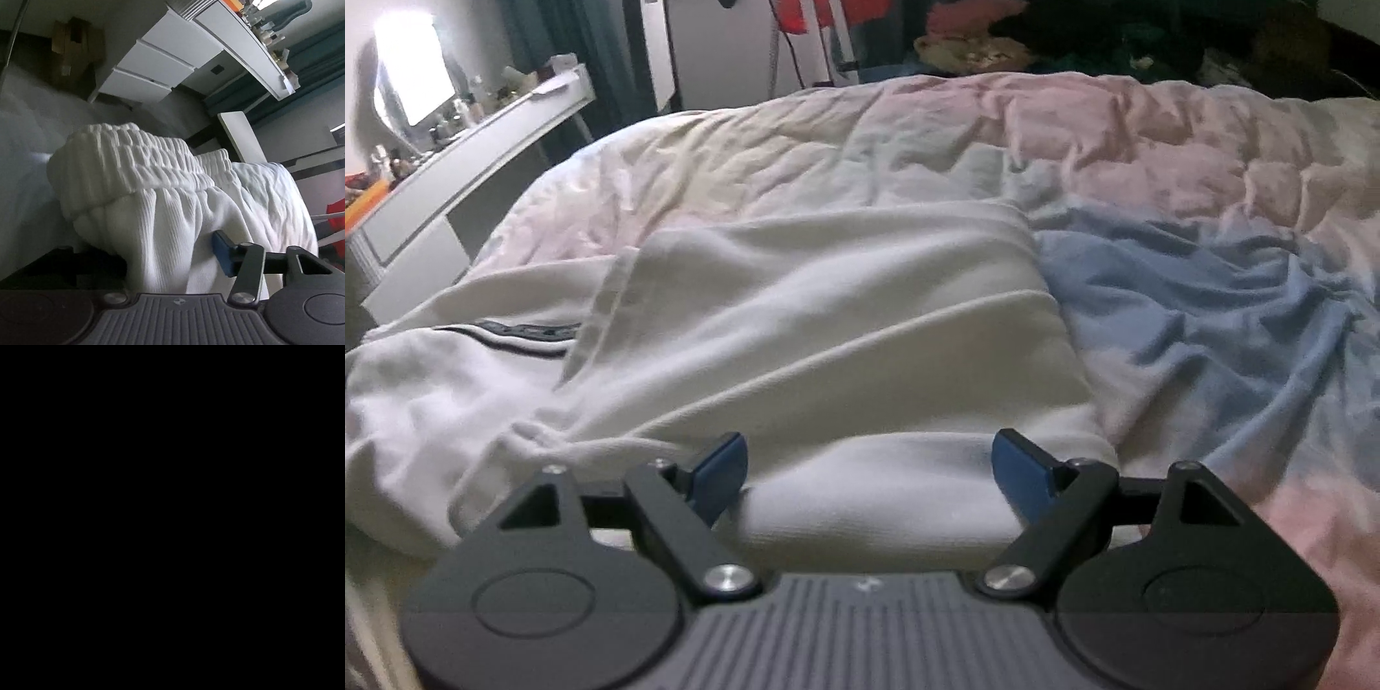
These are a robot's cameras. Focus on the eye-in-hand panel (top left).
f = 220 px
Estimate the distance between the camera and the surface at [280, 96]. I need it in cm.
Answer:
141.3
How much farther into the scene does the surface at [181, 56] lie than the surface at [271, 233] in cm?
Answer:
55.3
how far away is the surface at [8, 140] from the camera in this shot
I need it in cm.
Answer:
68.0
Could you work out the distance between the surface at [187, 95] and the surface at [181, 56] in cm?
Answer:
89.8
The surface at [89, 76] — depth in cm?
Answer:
105.1
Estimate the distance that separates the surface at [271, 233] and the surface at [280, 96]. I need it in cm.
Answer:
141.1
